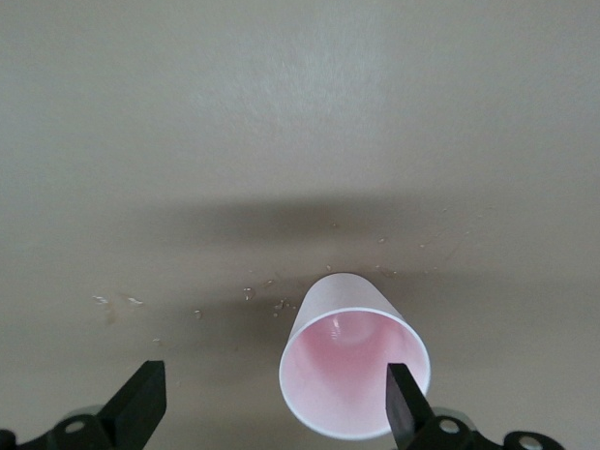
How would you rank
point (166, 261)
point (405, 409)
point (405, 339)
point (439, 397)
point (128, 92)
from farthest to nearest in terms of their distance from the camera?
point (439, 397), point (166, 261), point (128, 92), point (405, 339), point (405, 409)

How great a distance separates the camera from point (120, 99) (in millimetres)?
240

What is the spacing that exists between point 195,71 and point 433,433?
0.230 metres

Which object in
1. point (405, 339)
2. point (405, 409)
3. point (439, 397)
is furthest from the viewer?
point (439, 397)

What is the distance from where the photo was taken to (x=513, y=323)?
272 millimetres

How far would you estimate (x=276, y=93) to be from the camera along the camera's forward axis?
24.0 centimetres

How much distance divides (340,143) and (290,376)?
147 millimetres

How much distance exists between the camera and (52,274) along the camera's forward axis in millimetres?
264

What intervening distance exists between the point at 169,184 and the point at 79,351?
0.481ft

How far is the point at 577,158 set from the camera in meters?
0.247

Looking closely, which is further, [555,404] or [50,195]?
[555,404]

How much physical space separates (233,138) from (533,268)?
22.7 cm

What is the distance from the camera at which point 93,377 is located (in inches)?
11.07

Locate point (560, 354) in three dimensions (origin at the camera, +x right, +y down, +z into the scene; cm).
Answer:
(19.5, 9.7, 27.7)

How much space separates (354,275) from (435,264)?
0.058 m

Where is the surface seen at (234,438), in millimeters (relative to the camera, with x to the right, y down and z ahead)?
(-52, 169, 292)

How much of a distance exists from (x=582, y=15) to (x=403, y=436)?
265mm

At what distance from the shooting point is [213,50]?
0.234 meters

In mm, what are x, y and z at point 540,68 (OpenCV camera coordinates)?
(152, -99, 236)

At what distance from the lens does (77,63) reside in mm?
236

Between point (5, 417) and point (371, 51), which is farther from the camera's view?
point (5, 417)

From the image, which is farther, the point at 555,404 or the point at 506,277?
the point at 555,404

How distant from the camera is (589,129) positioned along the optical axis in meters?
0.243
